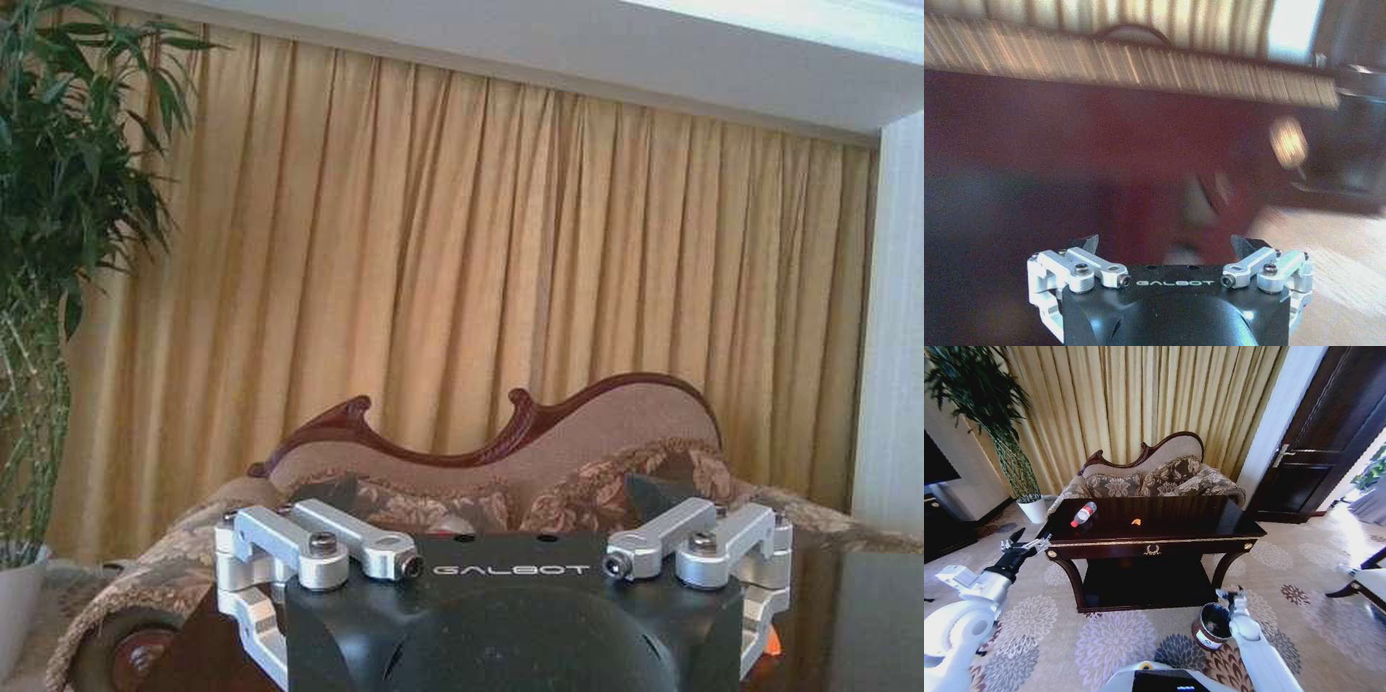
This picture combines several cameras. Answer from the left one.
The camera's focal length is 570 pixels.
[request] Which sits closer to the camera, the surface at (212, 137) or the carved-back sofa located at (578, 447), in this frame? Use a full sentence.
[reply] Of the carved-back sofa located at (578, 447) and the surface at (212, 137), the one nearer the lens is the carved-back sofa located at (578, 447).
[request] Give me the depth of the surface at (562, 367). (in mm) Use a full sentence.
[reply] The surface at (562, 367) is at a depth of 2663mm.
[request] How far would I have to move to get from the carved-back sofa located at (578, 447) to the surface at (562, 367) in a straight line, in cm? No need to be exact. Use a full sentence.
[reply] Measured in 3D, the distance from the carved-back sofa located at (578, 447) to the surface at (562, 367) is 70cm.
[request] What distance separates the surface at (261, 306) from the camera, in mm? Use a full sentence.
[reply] The distance from the camera to the surface at (261, 306) is 2427mm.
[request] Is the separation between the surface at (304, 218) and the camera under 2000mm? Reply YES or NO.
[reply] NO
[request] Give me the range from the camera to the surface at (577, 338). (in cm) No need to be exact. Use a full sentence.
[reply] The surface at (577, 338) appears at a camera distance of 266cm.
